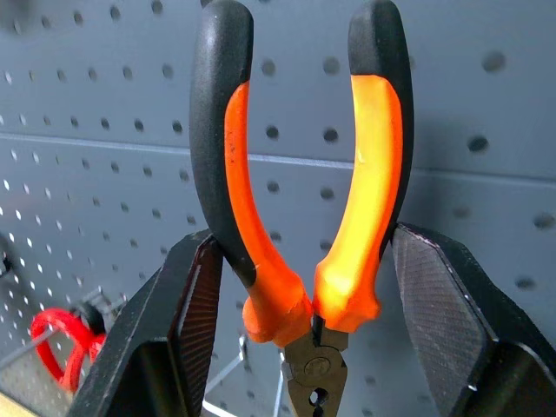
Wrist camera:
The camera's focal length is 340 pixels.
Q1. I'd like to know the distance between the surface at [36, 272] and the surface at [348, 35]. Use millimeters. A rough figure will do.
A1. 300

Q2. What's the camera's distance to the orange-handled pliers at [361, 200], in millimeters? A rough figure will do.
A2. 83

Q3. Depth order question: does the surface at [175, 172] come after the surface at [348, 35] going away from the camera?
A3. yes

